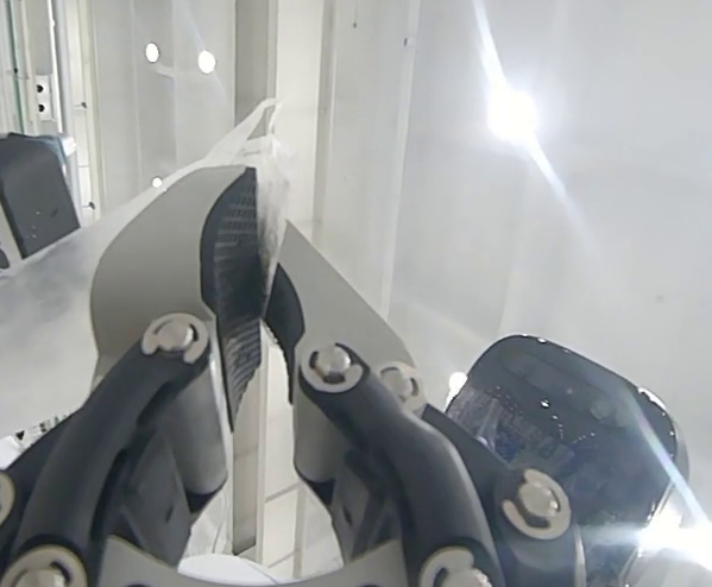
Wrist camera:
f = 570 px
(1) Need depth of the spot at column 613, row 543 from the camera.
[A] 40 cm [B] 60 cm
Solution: A
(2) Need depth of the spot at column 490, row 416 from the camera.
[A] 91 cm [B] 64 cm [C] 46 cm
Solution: C
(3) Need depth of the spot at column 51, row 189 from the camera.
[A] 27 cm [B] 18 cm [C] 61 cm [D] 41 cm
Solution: B
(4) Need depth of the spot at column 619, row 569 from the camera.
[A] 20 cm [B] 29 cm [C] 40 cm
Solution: C
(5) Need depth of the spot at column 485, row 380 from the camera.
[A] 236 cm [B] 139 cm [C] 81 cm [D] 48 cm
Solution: D
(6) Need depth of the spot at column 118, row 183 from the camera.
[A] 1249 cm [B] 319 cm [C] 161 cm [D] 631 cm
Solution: D
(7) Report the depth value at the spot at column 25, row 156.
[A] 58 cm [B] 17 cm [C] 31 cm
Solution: B
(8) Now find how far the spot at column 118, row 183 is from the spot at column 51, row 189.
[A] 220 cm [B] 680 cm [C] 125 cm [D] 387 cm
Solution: B
